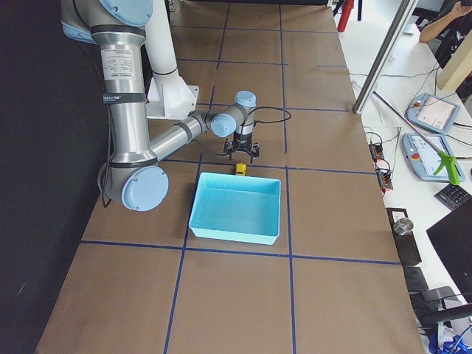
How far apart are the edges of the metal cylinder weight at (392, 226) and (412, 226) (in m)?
0.078
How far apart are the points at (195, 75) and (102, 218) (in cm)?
98.2
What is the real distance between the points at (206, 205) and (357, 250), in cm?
60.4
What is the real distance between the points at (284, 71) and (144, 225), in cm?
120.4
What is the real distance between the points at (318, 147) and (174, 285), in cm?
87.2
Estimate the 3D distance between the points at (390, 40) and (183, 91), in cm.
96.0
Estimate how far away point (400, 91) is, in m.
1.714
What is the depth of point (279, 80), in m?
1.603
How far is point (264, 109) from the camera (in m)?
1.461
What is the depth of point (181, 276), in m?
0.966
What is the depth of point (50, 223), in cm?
100.7
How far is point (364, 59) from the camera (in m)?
1.908
